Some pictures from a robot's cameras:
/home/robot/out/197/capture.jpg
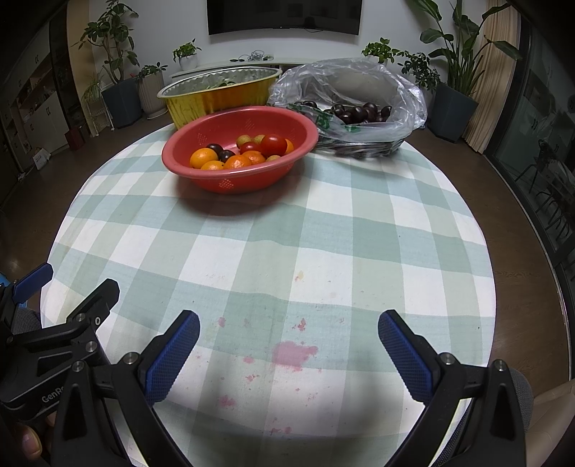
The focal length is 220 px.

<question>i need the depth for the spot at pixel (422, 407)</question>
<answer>Roughly 12.2 cm from the viewpoint.</answer>
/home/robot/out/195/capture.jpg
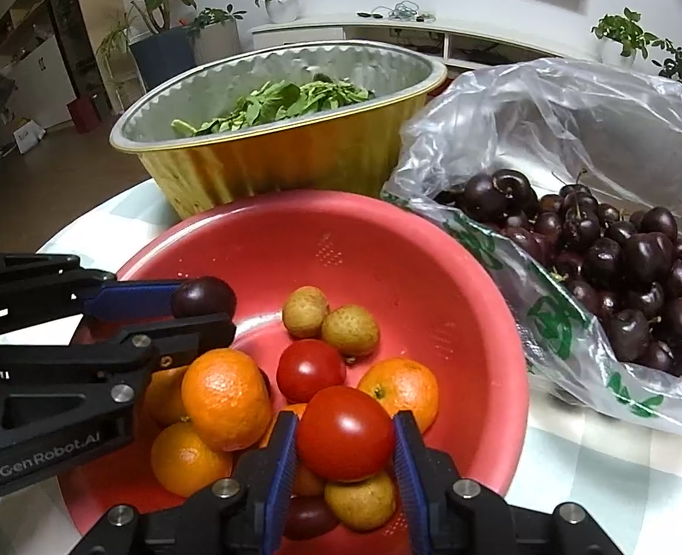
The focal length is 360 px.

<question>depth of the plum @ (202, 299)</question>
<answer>It's roughly 14.9 cm from the lens.</answer>
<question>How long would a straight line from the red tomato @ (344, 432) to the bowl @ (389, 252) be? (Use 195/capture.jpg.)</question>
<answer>Roughly 9.6 cm.</answer>
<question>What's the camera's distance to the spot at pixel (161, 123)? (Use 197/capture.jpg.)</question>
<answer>Approximately 153.5 cm.</answer>
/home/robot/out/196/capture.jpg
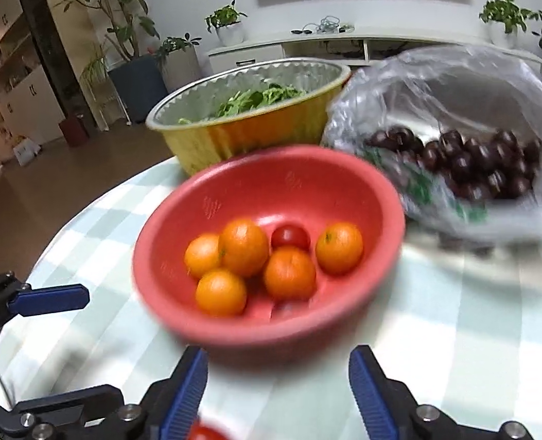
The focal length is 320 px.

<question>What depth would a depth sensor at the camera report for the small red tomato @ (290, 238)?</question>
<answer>Around 24.3 cm.</answer>
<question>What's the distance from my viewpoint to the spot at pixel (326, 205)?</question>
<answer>The spot at pixel (326, 205) sits about 28.0 cm away.</answer>
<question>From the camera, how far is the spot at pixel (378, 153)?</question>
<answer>Roughly 23.9 cm.</answer>
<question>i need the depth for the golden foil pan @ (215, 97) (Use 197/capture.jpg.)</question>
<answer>It's roughly 26.7 cm from the lens.</answer>
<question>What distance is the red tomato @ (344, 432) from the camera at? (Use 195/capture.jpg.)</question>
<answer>Close to 9.9 cm.</answer>
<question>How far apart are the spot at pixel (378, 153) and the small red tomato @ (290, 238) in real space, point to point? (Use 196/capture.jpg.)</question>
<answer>Somewhere around 9.8 cm.</answer>
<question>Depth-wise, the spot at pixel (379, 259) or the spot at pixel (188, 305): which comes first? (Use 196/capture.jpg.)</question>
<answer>That's the spot at pixel (379, 259).</answer>
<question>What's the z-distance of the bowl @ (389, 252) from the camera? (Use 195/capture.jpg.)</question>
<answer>Looks like 17.2 cm.</answer>
